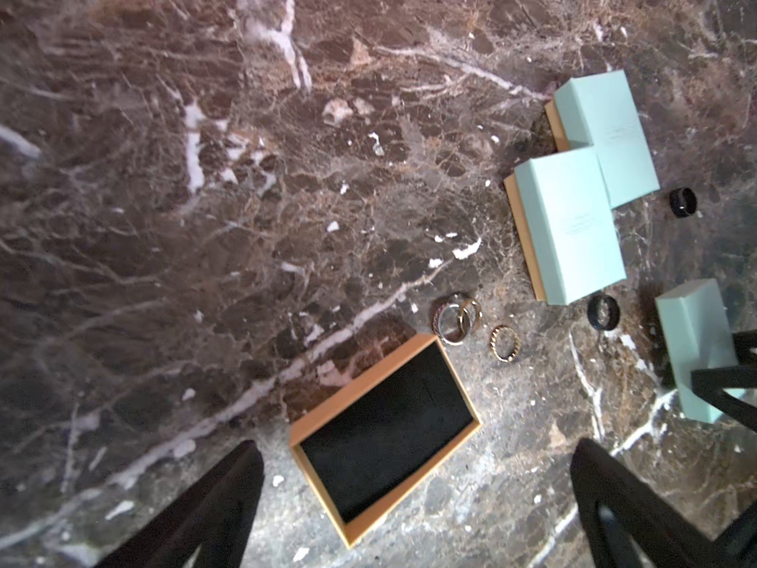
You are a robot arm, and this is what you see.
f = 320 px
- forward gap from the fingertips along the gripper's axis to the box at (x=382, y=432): 37 mm
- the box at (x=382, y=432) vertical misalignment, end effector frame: 37 mm down
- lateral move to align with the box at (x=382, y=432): 14 mm left
